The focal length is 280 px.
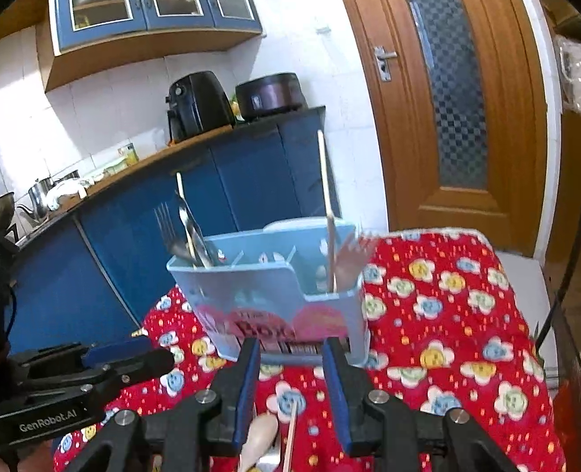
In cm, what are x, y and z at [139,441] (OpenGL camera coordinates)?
(-4.2, -5.4, -5.0)

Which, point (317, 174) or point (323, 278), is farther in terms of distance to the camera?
point (317, 174)

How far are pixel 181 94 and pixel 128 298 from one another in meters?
0.81

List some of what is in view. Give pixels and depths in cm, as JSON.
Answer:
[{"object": "chopstick", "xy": [286, 465], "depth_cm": 17.2}, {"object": "white spoon", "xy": [259, 434], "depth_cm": 19.8}]

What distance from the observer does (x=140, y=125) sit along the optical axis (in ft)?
3.54

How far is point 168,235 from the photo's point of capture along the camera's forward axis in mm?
278

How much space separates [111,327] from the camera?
1.928 feet

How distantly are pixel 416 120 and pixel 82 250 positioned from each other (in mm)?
1380

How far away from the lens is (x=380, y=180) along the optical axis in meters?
1.43

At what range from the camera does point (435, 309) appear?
0.30m

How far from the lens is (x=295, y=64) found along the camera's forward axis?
1.31m

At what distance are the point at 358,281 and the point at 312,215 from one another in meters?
1.17

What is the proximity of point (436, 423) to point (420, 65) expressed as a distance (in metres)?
1.36

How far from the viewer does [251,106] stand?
1.21 m

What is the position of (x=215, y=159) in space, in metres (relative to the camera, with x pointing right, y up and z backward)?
(-0.245, 0.256, -0.857)

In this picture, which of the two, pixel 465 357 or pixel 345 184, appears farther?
pixel 345 184

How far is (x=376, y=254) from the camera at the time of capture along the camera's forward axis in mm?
417

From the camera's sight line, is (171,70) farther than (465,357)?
Yes
